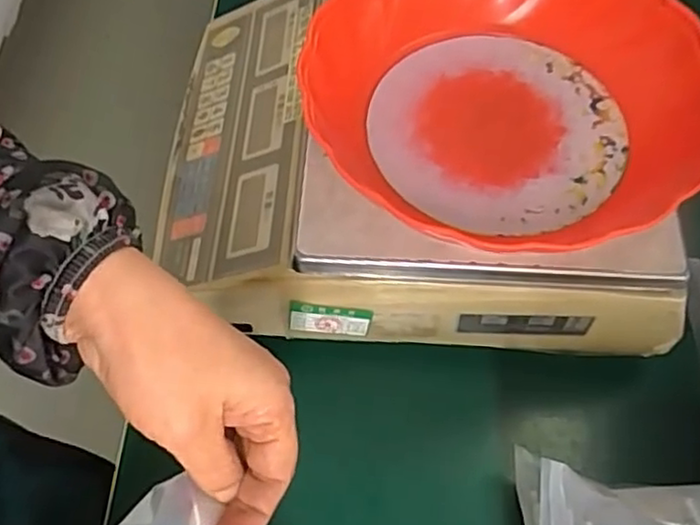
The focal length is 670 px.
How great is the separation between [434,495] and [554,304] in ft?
0.446

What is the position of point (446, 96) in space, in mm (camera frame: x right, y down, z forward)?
(56, -96, 396)

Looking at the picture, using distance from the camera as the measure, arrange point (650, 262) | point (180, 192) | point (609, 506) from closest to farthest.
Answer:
point (609, 506) → point (650, 262) → point (180, 192)

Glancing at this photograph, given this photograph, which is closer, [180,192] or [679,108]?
[679,108]

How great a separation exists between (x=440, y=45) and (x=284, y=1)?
142 mm

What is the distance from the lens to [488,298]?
0.369 meters

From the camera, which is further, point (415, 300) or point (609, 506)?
point (415, 300)

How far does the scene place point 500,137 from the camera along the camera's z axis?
1.247 feet

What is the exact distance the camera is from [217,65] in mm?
503

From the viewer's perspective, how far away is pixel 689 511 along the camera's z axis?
0.302 metres

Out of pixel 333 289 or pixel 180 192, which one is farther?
pixel 180 192

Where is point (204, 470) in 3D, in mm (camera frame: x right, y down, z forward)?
(-54, 78, 247)

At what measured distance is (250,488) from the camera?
0.871ft

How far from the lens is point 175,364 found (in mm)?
235

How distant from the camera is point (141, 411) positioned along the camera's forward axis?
0.777 feet

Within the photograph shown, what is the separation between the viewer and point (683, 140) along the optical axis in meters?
0.338

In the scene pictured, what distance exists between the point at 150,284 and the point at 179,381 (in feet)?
0.119

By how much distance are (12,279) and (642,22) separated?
347 millimetres

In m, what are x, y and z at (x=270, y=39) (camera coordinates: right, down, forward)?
(-0.057, -0.159, 0.489)

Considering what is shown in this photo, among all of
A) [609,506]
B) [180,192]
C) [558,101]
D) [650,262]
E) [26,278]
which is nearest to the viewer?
[26,278]

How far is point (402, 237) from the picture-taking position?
352 millimetres

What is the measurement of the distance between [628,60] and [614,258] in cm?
12.7

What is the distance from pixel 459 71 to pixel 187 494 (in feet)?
0.921
